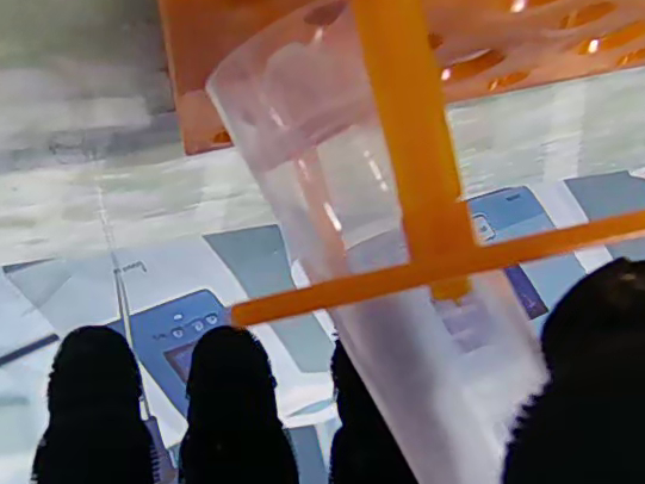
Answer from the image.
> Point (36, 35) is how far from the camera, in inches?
4.3 in
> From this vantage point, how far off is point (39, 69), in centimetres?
12.2 cm
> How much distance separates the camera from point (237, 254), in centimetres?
52.5 cm
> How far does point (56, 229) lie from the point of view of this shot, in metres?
0.273 m
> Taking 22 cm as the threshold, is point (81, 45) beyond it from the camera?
nope
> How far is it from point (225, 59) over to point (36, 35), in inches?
1.3 in
